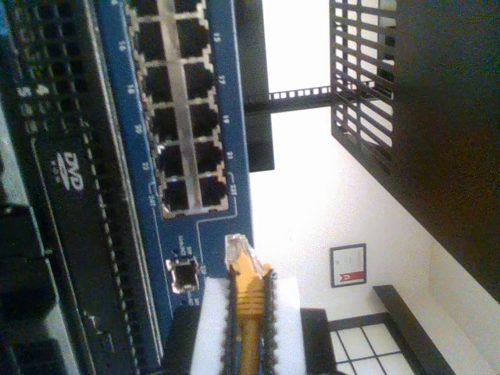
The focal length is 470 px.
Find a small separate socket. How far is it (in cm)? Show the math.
Location: (184, 269)
Edges: (171, 277), (199, 271)
Apparent size = sqrt((199 - 171)^2 + (277 - 271)^2) = 29 px
True size ≈ 1.2 cm
Depth = focal length * true size / apparent size = 470 * 1.2 / 29 = 19.4 cm
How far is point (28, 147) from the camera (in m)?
0.154
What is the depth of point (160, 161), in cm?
17.5
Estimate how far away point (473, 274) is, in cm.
32.9
